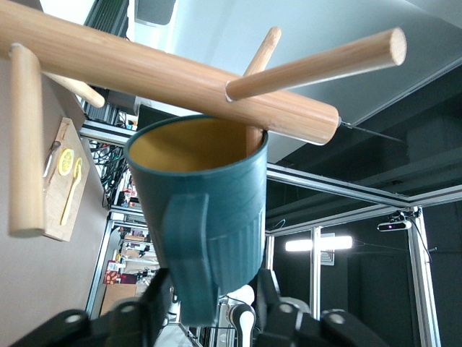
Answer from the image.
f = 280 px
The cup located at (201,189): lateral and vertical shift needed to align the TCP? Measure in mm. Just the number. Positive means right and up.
[-5, 59]
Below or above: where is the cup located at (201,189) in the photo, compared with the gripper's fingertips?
above
